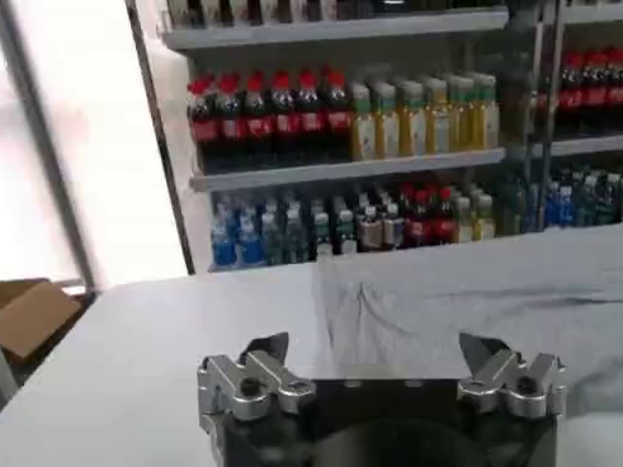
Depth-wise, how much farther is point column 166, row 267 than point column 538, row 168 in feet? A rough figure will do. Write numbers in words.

Three feet

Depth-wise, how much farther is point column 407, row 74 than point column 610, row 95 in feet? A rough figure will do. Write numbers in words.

One foot

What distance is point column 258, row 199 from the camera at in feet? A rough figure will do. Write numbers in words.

Five feet

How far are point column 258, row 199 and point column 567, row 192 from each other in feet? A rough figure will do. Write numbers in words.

Three feet

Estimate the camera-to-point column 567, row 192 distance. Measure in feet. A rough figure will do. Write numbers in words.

Four feet

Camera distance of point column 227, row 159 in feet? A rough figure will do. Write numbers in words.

Four feet

